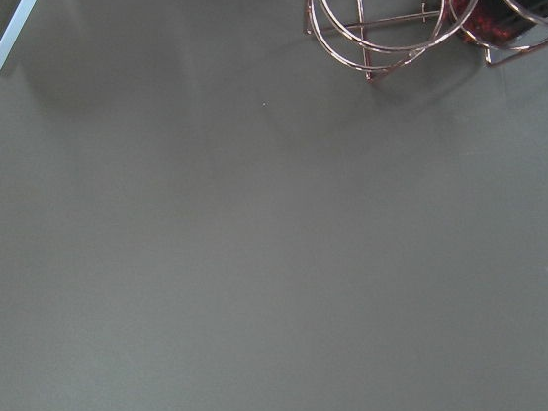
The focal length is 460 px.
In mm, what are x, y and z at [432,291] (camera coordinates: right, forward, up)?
(126, 368, -69)

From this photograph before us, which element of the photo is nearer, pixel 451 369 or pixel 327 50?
pixel 327 50

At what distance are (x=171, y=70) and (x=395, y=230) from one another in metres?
0.21

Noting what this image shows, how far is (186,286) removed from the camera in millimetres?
375

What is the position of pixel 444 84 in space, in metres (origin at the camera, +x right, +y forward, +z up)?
(0.130, 0.350, 0.092)

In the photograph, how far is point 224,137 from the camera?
14.20 inches

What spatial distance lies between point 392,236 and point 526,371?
15.5 centimetres

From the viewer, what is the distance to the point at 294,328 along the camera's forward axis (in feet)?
1.23

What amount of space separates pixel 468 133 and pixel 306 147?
12.5cm

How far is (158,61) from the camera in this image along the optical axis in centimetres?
35.6

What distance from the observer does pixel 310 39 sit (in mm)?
350

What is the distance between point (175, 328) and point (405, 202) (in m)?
0.21

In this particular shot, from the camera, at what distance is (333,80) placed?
35.3 cm

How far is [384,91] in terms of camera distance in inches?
13.87

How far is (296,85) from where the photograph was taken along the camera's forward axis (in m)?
0.35

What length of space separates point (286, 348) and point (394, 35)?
0.26 metres

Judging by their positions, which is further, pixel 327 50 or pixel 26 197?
pixel 26 197

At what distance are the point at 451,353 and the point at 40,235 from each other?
347mm

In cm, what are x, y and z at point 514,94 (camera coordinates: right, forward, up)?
(18.3, 34.9, 8.5)

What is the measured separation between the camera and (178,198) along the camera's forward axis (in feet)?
1.21
